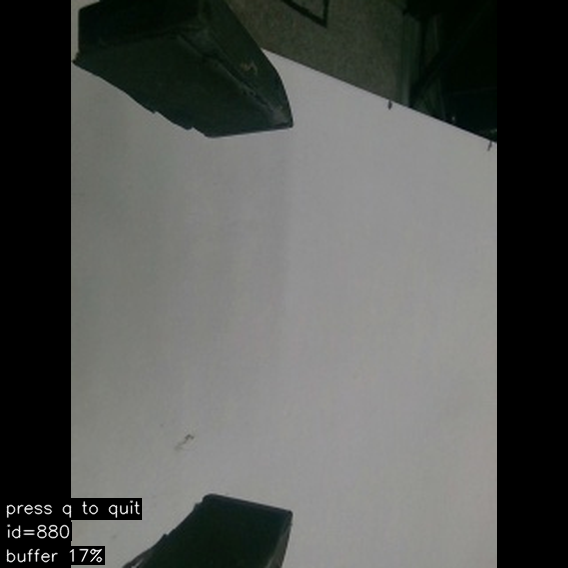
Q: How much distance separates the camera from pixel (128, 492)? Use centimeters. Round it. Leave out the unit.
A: 14
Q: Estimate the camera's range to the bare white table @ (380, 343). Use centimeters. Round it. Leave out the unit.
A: 23
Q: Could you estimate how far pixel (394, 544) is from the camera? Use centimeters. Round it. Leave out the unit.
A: 28
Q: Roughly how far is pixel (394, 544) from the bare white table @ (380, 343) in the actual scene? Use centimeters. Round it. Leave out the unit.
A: 16
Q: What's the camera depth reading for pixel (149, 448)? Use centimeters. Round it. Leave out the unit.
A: 15
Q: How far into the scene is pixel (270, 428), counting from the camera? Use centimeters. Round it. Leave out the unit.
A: 18
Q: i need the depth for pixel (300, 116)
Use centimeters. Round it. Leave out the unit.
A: 17
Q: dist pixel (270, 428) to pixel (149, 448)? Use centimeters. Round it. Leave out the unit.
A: 6
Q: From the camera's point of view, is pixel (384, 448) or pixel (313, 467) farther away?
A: pixel (384, 448)
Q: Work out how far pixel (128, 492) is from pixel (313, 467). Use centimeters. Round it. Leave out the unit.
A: 10
